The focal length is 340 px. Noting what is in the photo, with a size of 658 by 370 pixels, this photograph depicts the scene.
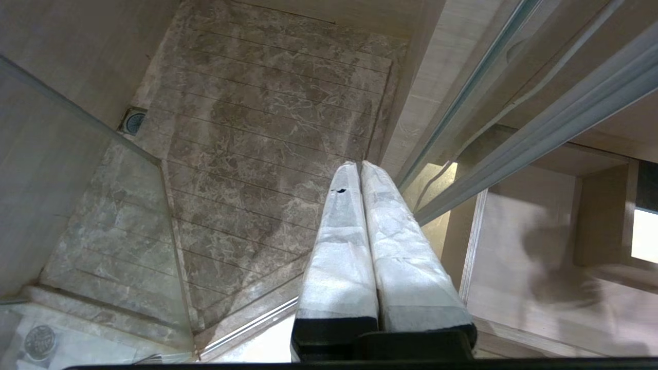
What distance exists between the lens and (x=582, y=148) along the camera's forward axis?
61.4 centimetres

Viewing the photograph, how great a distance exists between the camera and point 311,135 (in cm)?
100.8

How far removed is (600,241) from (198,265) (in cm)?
91.1

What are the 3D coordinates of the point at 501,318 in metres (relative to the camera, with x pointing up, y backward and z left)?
(-0.263, -0.688, -0.356)

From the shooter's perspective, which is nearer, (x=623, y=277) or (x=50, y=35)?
(x=623, y=277)

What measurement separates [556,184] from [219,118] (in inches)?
35.55

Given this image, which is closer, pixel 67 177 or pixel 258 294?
pixel 67 177

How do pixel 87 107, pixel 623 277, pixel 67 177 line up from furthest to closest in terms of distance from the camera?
pixel 87 107, pixel 623 277, pixel 67 177

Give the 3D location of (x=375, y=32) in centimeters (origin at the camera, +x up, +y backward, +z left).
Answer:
(52.1, -110.4, -15.6)

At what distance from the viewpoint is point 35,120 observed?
0.52 metres

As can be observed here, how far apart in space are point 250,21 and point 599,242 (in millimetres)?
1122

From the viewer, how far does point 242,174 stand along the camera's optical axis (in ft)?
3.17

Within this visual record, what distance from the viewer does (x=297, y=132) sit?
1009 millimetres

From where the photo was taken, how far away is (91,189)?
616 millimetres

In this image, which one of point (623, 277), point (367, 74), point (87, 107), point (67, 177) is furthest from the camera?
point (367, 74)

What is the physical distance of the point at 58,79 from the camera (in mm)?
791

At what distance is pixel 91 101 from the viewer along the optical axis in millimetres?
892

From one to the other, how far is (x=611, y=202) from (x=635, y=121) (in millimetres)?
208

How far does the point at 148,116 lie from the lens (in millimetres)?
1007

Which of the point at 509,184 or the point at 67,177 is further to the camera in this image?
the point at 509,184

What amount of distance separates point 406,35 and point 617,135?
2.354 ft

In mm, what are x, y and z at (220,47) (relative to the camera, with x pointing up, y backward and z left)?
(463, -1083, 348)

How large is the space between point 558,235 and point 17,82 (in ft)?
3.35
